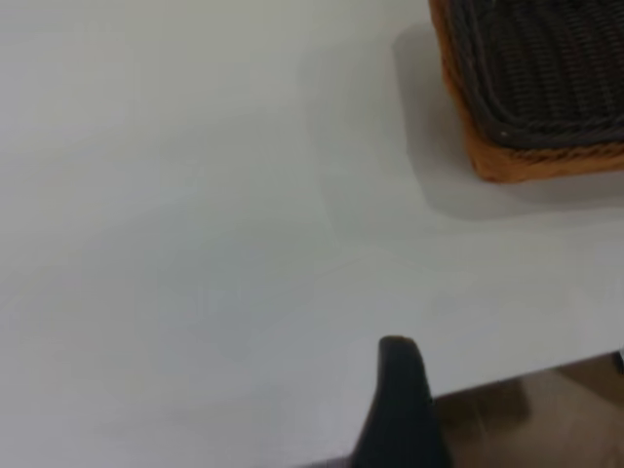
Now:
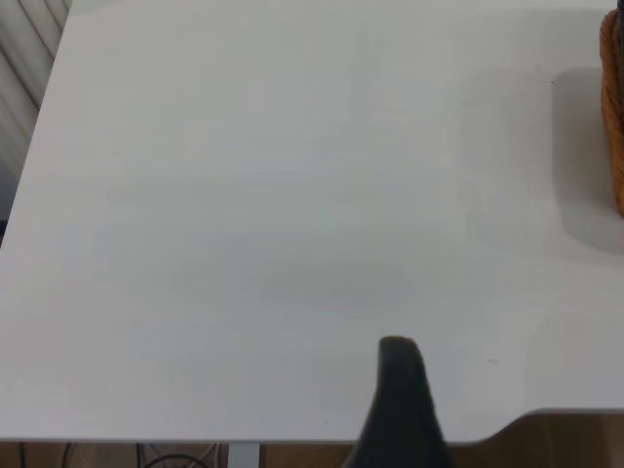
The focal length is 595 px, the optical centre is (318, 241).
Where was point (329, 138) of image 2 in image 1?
[169, 150]
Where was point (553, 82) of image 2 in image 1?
[392, 45]
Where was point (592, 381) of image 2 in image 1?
[479, 355]
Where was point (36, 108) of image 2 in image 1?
out of view
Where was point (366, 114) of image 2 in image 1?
[205, 115]
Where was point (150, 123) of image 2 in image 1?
out of view
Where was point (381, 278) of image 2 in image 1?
[257, 296]
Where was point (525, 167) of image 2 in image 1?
[379, 144]
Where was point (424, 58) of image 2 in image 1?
[256, 39]
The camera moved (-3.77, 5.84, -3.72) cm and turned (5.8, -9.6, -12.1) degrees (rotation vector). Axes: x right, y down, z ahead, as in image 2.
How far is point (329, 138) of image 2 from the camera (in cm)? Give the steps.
In image 1: (169, 150)
Lens distortion: small
Corrected for the turn = (169, 150) rotated by (-5.8, 9.6, 12.1) degrees = (287, 194)
Shift in y = 194 - 138 = 56 px
Pixels from centre = 194 - 241 = -47 px
Depth = (focal length * move down - pixels from centre * move ahead) / shift = (595 * 5.84 - (-47) * (-3.72)) / 56 = (3474.8 - 174.84) / 56 = 3299.96 / 56 = 58.9 cm
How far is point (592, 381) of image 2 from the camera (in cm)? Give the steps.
In image 1: (479, 355)
Lens distortion: small
Corrected for the turn = (479, 355) rotated by (-5.8, 9.6, 12.1) degrees = (560, 473)
Shift in y = 473 - 381 = 92 px
Pixels from centre = 473 - 241 = 232 px
Depth = (focal length * move down - pixels from centre * move ahead) / shift = (595 * 5.84 - 232 * (-3.72)) / 92 = (3474.8 - (-863.04)) / 92 = 4337.84 / 92 = 47.2 cm
